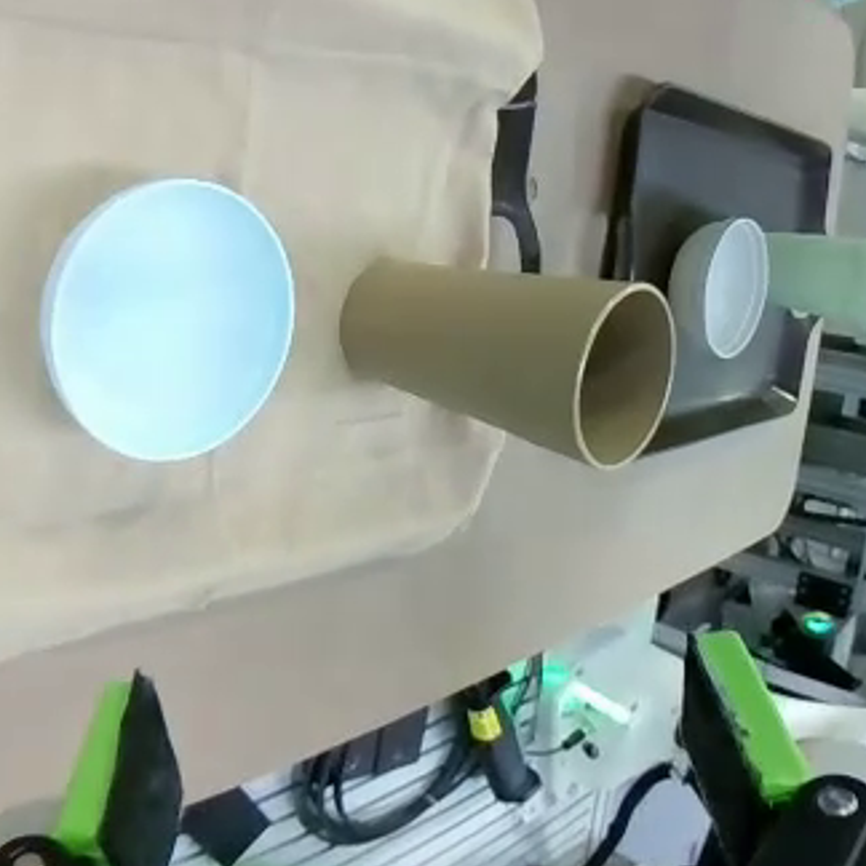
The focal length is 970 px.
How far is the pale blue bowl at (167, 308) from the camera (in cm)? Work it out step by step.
True size: about 11.4 cm
Edges: (167, 180), (167, 461)
Apparent size = 461 - 180 = 281 px
Distance = focal length * true size / apparent size = 970 * 11.4 / 281 = 39.4 cm
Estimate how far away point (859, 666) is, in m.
2.858
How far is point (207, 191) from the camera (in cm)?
37.8
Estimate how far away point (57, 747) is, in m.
0.415
